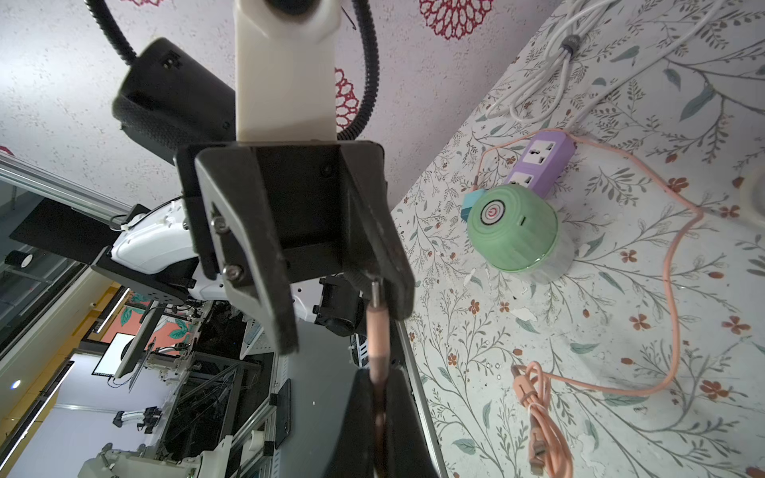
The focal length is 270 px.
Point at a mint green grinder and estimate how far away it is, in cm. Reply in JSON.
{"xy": [516, 233], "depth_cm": 27.0}
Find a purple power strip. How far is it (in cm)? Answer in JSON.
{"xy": [548, 153], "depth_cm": 36.6}
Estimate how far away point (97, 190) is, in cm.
59.7
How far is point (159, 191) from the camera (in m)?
0.621
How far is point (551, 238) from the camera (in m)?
0.279
